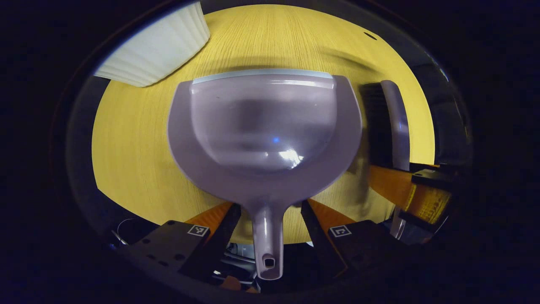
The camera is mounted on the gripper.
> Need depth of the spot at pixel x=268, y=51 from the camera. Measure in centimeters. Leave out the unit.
14.7
